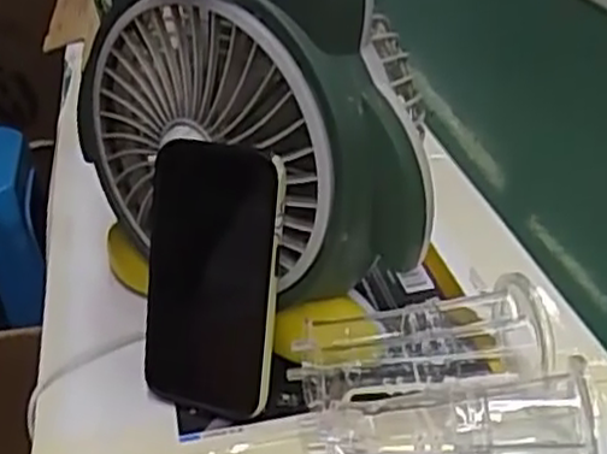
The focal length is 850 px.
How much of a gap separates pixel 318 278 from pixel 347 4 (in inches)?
6.04

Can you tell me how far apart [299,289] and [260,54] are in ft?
0.453

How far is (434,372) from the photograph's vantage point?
0.473 m

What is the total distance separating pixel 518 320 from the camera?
459 mm

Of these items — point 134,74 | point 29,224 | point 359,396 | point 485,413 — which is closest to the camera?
point 485,413

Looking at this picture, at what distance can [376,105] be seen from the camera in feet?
1.463

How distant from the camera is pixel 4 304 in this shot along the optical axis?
133.8 centimetres

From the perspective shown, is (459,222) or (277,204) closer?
(277,204)

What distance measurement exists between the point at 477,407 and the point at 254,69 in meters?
0.208

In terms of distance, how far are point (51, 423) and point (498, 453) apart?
25.5cm

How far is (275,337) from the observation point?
516 mm

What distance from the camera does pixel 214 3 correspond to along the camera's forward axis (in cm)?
45.1

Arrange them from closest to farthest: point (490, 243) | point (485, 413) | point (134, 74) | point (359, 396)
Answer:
point (485, 413), point (359, 396), point (134, 74), point (490, 243)

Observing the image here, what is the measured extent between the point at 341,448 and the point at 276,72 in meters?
0.194

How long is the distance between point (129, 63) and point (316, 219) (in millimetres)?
154

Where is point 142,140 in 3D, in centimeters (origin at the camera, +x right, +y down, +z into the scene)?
(-10.2, -5.5, 53.4)

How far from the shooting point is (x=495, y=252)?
0.620m

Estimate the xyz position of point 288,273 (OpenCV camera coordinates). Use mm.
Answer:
(-9, 27, 485)

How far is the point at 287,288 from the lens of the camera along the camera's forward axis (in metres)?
0.496

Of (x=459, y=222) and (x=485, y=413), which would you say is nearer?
(x=485, y=413)

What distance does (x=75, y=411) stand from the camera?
1.623ft

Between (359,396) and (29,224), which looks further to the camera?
(29,224)

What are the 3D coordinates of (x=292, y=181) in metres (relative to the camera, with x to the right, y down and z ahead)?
(-0.007, -0.025, 0.457)
